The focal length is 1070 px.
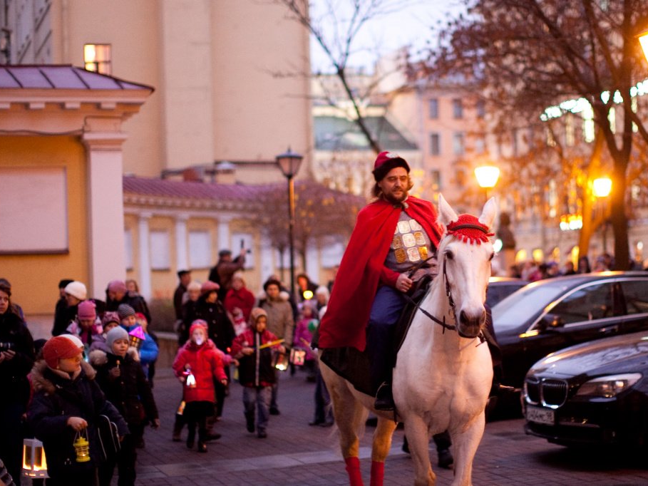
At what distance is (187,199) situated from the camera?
44.3 meters

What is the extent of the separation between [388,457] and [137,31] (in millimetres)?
33225

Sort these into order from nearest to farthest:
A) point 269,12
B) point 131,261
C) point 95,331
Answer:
point 95,331 < point 131,261 < point 269,12

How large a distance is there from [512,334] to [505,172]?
104 feet

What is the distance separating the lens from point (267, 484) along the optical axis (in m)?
10.4

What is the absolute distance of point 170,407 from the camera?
17169 millimetres

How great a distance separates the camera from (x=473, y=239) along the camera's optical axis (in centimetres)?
670

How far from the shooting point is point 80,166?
64.4 feet

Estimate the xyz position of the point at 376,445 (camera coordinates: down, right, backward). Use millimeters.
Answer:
(1611, 415, -8522)

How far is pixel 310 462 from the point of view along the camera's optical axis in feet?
38.4

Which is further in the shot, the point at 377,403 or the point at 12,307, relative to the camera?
the point at 12,307

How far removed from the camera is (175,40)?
50.2 m

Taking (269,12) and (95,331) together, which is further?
(269,12)

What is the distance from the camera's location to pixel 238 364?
14.4 meters

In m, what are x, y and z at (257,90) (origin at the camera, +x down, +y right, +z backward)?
(-8.04, -3.50, -56.39)

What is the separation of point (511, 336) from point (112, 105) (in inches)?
347

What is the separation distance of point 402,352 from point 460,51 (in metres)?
17.3

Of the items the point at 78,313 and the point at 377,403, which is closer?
the point at 377,403

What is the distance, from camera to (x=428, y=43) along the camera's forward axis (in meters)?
25.0

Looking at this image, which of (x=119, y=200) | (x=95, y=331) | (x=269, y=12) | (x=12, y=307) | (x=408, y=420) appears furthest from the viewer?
(x=269, y=12)

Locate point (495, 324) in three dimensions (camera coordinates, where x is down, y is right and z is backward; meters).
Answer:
(1.11, 2.34, -14.57)

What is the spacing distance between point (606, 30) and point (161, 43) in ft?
104

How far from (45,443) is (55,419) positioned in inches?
9.1
